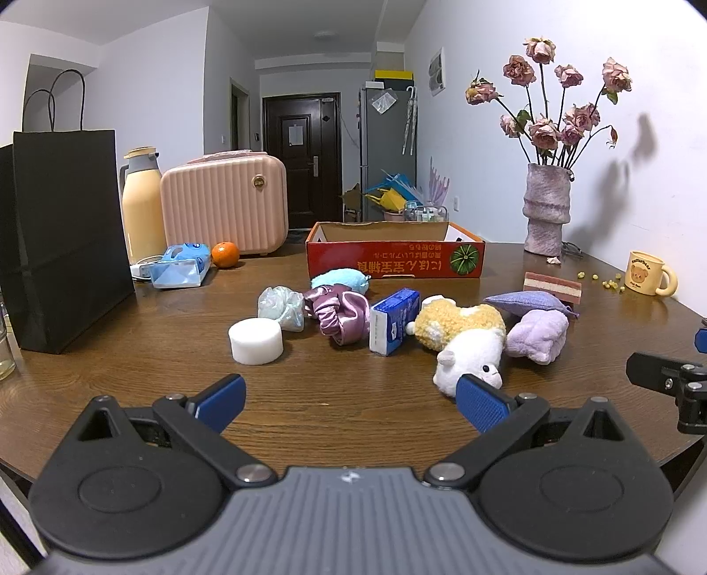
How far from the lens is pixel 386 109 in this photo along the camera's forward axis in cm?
289.5

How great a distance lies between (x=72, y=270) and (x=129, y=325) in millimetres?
133

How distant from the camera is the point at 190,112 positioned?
2.384 m

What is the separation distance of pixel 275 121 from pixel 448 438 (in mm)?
5156

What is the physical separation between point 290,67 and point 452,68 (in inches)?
128.06

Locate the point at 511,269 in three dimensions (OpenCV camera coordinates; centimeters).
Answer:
(34.2, -5.5, 65.1)

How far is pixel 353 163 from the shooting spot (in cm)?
474.7

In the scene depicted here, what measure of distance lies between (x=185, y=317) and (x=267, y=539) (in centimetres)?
47.9

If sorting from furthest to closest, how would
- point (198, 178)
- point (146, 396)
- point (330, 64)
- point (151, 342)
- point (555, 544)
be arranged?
point (330, 64) > point (198, 178) > point (151, 342) > point (146, 396) > point (555, 544)

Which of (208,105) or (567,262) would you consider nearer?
(567,262)

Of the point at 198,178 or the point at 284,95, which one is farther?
the point at 284,95

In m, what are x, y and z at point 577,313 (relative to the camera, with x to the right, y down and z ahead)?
(0.349, 0.029, 0.425)

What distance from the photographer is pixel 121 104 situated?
2245mm

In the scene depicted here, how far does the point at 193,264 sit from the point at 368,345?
38.1 centimetres

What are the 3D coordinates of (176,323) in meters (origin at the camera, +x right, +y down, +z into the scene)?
(-0.258, 0.042, 0.437)

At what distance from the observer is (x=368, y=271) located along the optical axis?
0.591m

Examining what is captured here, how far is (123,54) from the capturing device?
2.033m

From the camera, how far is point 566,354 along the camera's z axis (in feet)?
1.110

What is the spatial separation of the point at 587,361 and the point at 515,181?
121.2 cm

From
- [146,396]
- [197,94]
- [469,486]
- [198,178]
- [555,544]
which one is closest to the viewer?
[555,544]

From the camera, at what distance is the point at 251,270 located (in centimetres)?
66.8

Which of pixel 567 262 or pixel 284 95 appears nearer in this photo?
pixel 567 262

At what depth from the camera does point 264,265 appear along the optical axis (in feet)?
2.276
